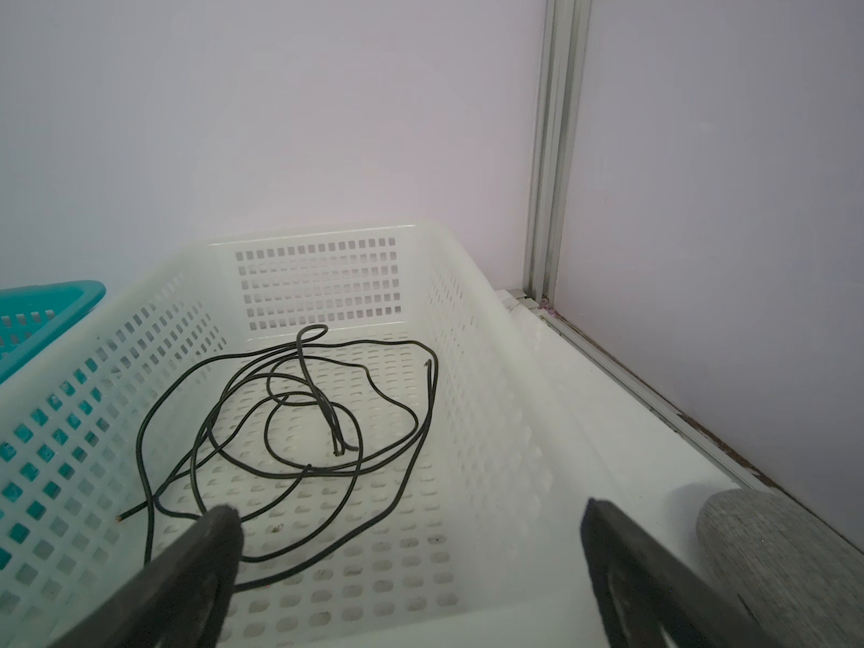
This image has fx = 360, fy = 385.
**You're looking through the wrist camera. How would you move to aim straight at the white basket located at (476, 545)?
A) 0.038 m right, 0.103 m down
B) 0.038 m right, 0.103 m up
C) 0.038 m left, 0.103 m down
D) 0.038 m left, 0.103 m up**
A) 0.038 m right, 0.103 m down

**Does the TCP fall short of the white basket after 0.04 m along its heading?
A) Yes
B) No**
A) Yes

